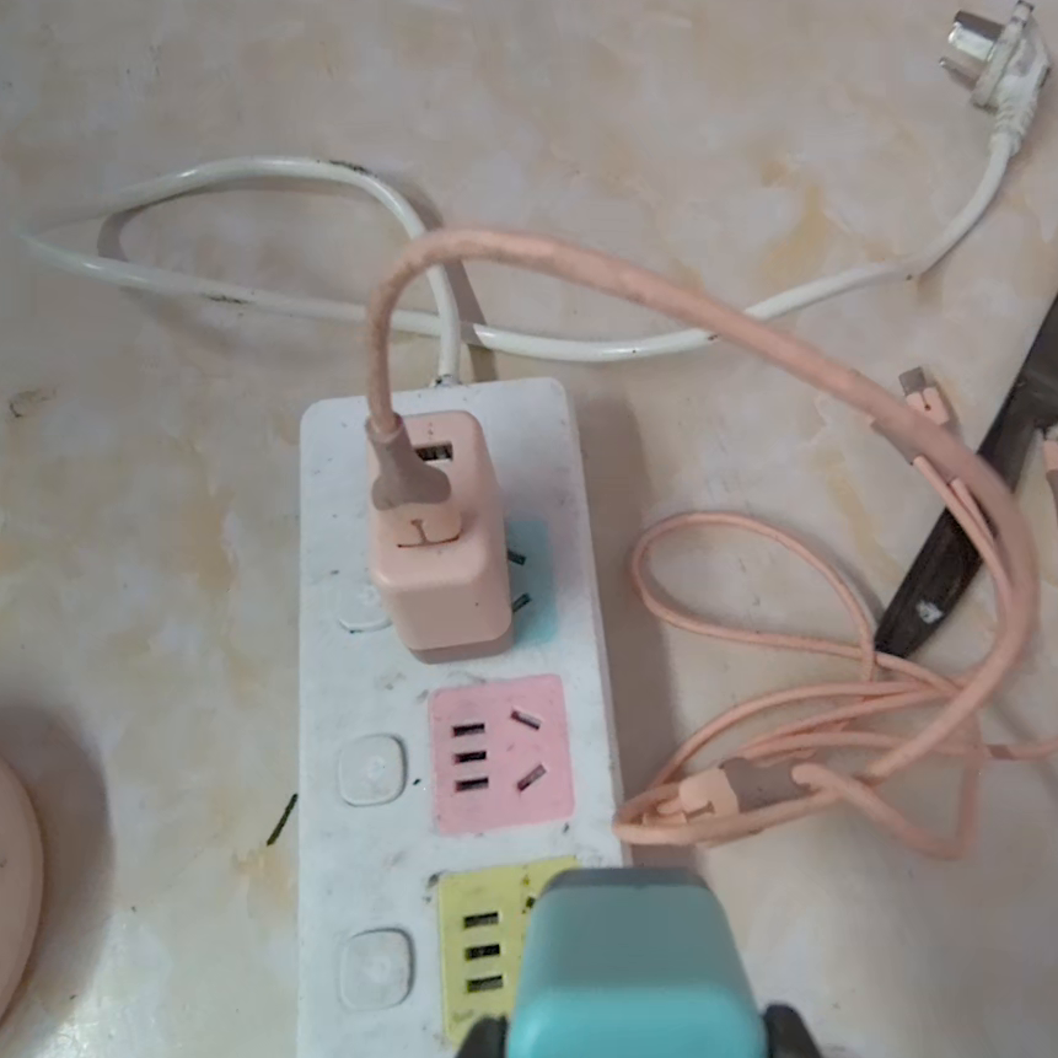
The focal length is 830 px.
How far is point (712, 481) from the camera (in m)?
0.266
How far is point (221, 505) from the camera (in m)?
0.258
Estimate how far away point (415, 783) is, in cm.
20.1
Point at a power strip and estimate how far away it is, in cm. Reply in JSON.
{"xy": [460, 762], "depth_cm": 20.6}
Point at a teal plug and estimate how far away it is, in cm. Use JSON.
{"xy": [639, 1034], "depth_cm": 8.0}
